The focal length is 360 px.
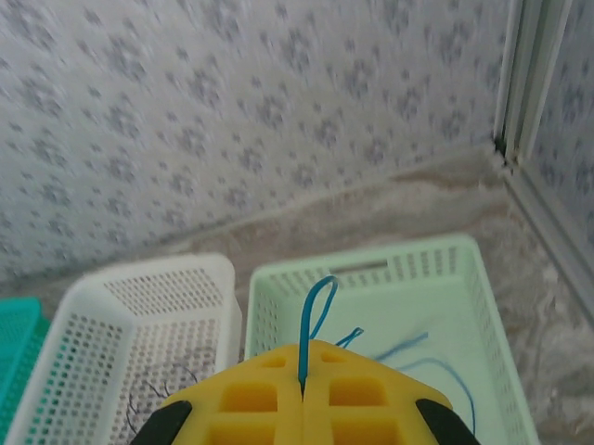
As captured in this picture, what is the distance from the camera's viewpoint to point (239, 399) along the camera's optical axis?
73 mm

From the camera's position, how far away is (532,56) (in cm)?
41.9

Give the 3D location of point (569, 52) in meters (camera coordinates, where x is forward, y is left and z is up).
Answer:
(0.384, -0.290, 0.183)

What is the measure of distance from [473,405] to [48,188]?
608 mm

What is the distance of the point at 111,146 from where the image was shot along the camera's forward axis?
1.562 feet

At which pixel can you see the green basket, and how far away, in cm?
(371,264), 42.3 cm

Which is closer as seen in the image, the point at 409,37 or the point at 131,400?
the point at 409,37

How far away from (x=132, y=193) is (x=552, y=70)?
1.905 ft

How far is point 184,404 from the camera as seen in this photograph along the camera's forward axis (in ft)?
0.206

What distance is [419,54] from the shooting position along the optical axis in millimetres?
426

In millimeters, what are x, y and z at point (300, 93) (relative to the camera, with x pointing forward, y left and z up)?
(448, -2, 161)

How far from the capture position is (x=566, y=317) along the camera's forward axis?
0.380 meters

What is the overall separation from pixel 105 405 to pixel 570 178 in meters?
0.680

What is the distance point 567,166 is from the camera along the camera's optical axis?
44.9cm

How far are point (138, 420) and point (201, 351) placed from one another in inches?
4.54

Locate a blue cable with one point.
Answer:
[314, 315]

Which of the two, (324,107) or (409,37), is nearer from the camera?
(409,37)

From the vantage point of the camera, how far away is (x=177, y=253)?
0.623 metres
